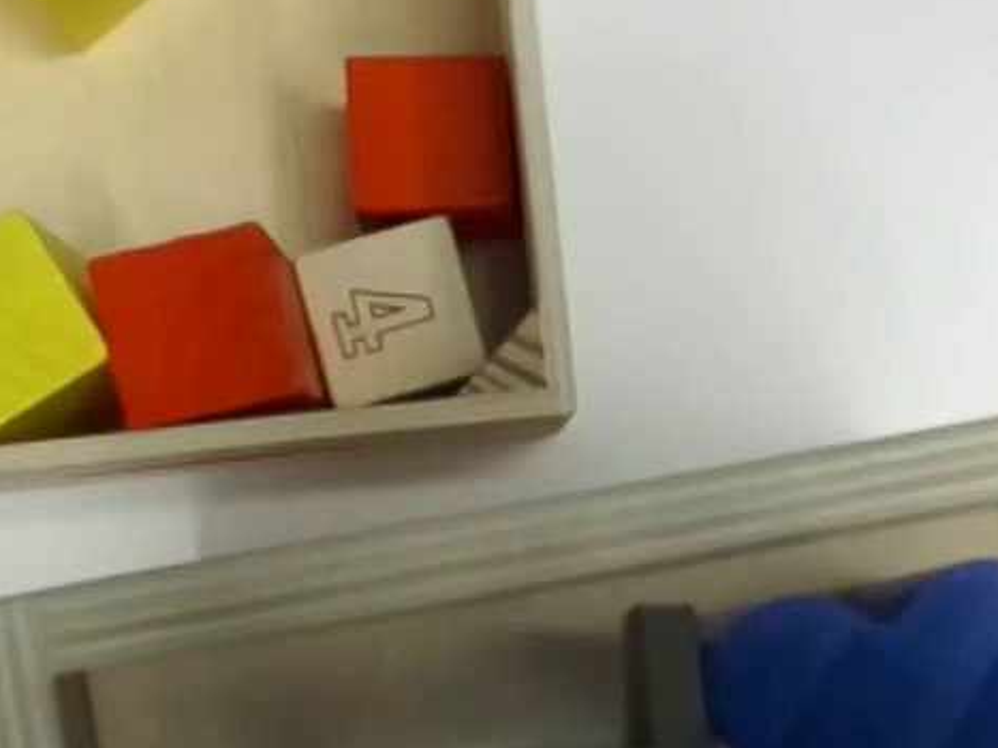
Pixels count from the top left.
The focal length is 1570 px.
Would the red block seen at (201, 319) be left of centre in a horizontally flipped copy of this image? no
For the shortest reach from an image edge to the red block seen at (201, 319), should the arm enter from the left or right edge? left
